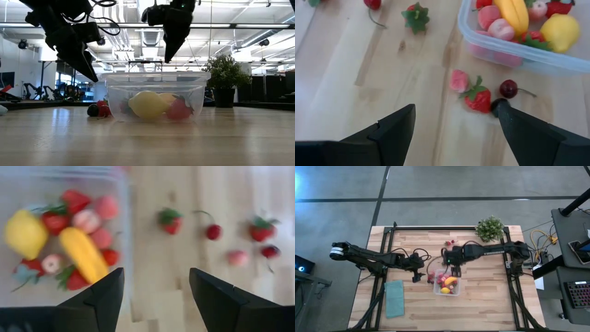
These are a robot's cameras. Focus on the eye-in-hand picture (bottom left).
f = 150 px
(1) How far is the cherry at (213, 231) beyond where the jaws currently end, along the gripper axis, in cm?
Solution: 13.3 centimeters
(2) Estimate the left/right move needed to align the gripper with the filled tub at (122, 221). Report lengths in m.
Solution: 0.048 meters left
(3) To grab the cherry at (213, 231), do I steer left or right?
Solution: right
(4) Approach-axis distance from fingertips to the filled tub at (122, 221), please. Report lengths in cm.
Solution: 13.9 centimeters
